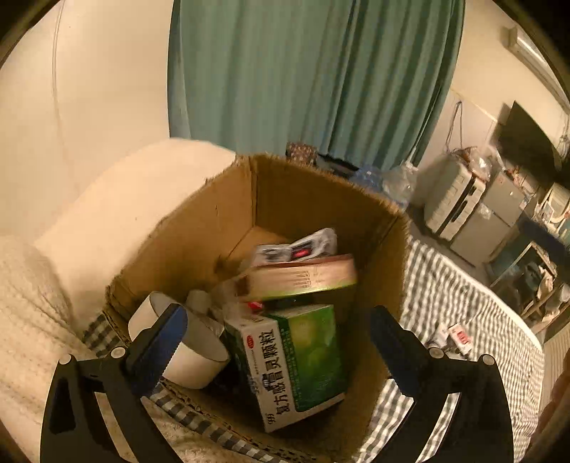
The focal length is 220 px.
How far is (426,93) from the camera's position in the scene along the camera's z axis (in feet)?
3.601

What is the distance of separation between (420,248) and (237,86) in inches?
34.25

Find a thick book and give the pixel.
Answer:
[303, 278]

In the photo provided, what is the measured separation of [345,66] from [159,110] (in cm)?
158.7

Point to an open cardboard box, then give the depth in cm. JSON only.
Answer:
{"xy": [296, 185], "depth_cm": 27.9}

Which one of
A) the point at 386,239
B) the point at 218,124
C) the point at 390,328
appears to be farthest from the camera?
the point at 218,124

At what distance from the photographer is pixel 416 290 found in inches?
13.18

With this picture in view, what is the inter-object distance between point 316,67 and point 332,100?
0.423m

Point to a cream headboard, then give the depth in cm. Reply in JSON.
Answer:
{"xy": [118, 210], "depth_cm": 38.7}

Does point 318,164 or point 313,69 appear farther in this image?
point 318,164

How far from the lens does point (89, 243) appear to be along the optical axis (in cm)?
32.4

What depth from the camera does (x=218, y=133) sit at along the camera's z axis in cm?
81.7

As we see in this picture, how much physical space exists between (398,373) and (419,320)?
1.038ft

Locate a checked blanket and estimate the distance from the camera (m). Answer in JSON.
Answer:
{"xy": [456, 296], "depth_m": 0.329}

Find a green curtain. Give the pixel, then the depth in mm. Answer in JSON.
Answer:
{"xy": [306, 71], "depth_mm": 1096}

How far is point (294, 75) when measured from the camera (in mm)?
931

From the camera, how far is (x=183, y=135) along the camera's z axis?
0.631m

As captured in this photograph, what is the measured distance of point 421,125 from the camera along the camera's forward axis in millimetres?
1297

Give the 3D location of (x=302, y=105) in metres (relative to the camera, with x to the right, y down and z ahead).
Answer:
(0.178, -0.983, 1.320)

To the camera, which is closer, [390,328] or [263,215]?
[390,328]

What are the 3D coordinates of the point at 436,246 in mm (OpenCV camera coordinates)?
(1216, 20, 1351)

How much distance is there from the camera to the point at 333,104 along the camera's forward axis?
1540mm

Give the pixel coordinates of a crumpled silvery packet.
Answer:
(299,246)
